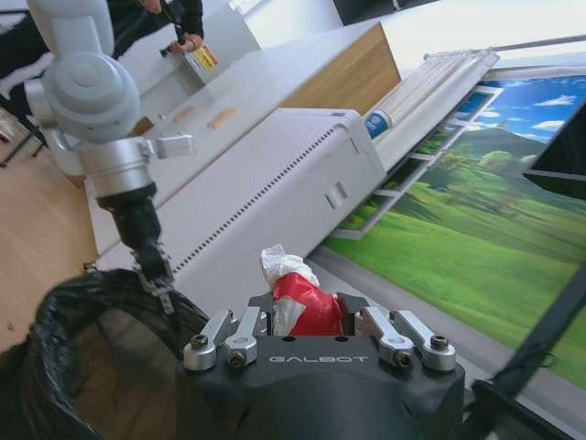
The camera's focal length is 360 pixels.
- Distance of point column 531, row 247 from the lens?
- 3.5 ft
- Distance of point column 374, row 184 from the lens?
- 4.1 ft
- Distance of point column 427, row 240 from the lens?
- 4.2 ft
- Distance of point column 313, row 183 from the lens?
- 3.8 ft
